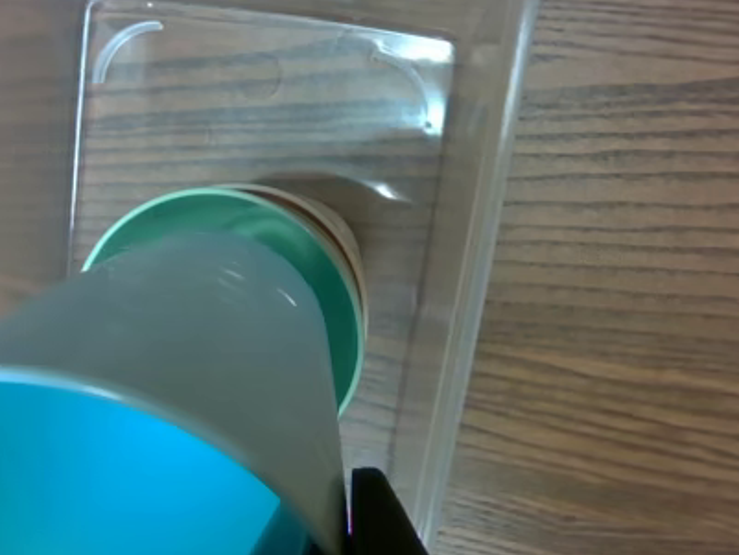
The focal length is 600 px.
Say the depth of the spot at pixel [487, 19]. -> around 23.6 cm
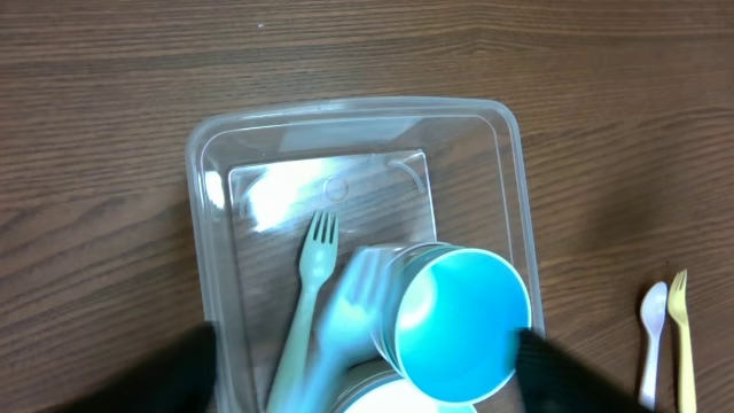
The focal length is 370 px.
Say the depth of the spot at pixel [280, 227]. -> around 27.5 cm
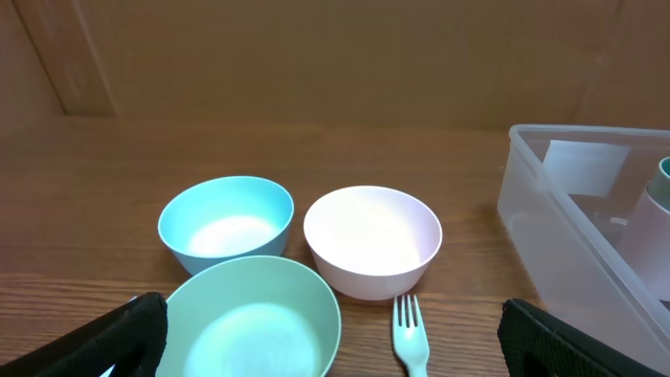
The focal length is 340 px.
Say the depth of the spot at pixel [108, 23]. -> around 52.8 cm
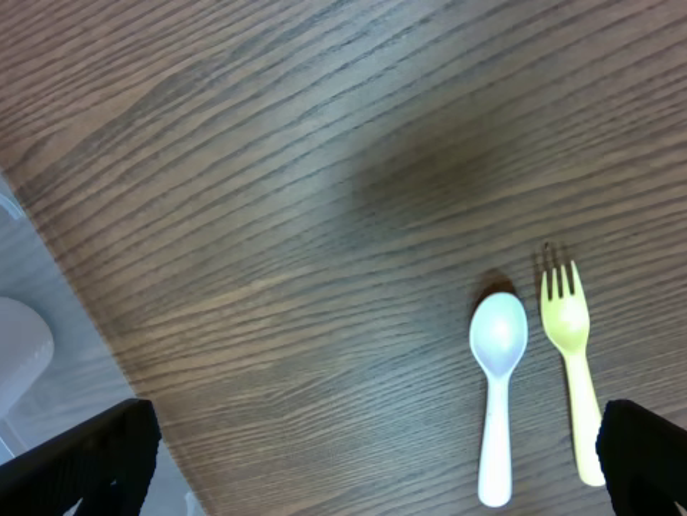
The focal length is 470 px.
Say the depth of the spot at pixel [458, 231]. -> around 25.1 cm
